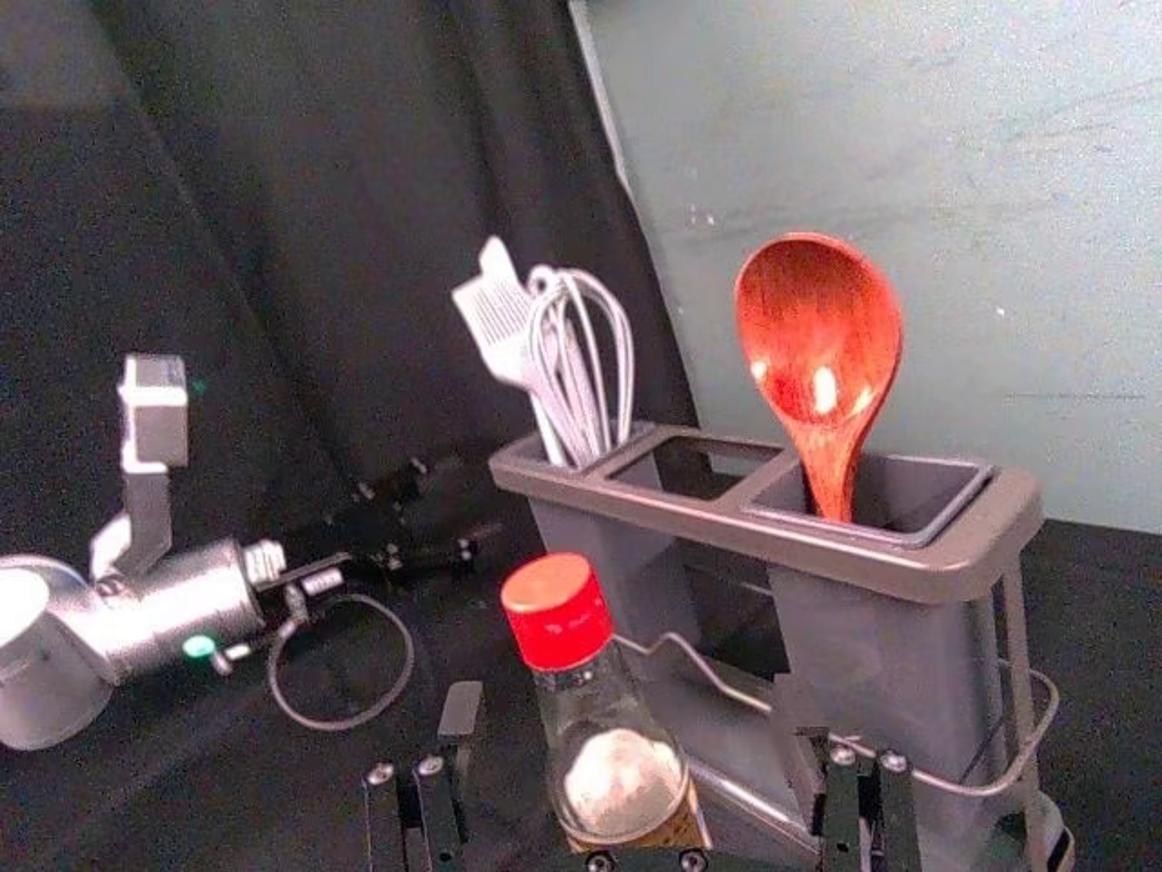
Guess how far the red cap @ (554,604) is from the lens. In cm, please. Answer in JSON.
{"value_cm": 20.5}
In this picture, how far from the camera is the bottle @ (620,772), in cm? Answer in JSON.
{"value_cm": 21.9}
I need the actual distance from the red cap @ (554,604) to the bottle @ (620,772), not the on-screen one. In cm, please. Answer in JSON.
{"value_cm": 6.1}
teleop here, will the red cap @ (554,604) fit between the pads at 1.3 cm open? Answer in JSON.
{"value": false}
